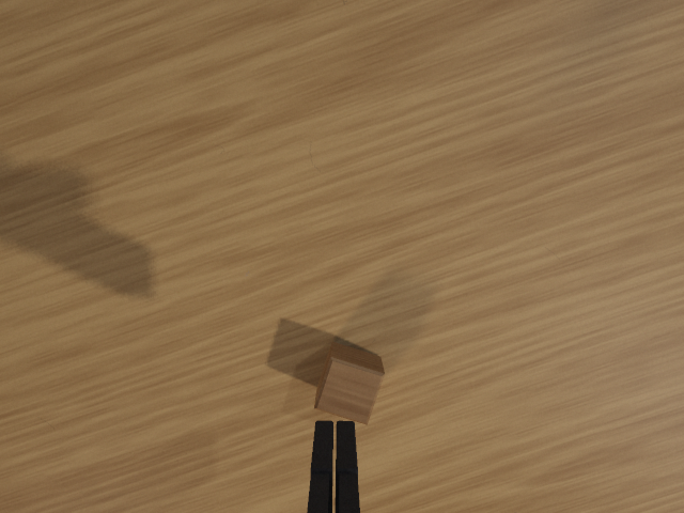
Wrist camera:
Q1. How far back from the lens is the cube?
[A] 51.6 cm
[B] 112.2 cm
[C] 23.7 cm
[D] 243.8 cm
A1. [C]

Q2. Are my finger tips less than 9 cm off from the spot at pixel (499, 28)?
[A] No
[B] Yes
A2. [A]

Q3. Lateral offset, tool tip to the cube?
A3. right: 0.7 cm

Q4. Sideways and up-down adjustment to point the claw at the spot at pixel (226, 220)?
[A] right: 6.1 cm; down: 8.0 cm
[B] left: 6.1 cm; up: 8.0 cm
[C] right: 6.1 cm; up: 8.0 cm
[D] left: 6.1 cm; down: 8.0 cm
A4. [B]

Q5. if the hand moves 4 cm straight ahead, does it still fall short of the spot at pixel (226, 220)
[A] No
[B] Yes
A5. [B]

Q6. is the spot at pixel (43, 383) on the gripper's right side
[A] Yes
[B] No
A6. [B]

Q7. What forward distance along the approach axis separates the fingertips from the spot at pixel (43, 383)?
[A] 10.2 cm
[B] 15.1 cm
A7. [A]

